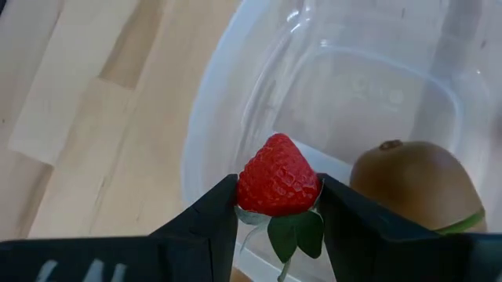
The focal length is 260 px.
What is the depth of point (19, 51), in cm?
19.2
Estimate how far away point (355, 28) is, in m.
0.161
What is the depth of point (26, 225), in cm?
17.8
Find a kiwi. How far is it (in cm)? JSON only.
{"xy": [409, 175], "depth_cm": 10.0}
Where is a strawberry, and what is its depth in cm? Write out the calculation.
Pixel: (278, 185)
Edges: (250, 160), (308, 209)
Size in pixels = √((308 - 250)² + (209 - 160)²) = 76 px
Real size ≈ 2.6 cm
Distance = focal length · real size / size in pixels = 260 · 2.6 / 76 = 8.9 cm
